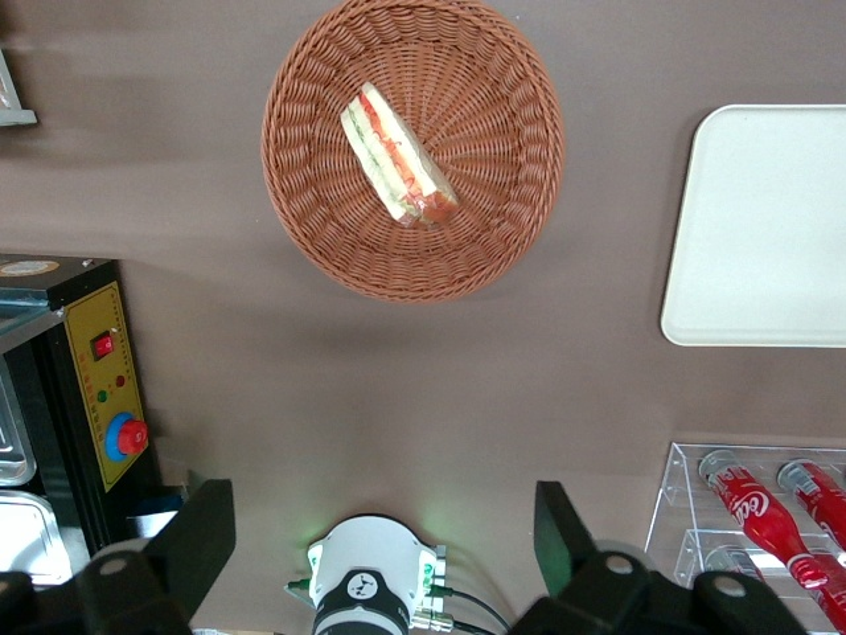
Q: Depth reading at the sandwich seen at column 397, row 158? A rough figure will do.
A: The photo places the sandwich seen at column 397, row 158 at a depth of 45 centimeters.
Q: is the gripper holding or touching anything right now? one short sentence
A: No, the gripper is open and isn't holding or touching anything.
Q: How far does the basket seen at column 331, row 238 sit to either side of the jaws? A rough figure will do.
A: Seen from the wrist camera, the basket seen at column 331, row 238 is offset from the fingertips by 9 centimeters left.
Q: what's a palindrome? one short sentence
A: A palindrome is a word or phrase that reads the same forwards and backwards.
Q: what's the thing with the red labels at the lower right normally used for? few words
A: Holding a soft drink
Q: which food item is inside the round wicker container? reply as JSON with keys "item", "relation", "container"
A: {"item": "sandwich", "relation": "in", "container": "round wicker basket"}
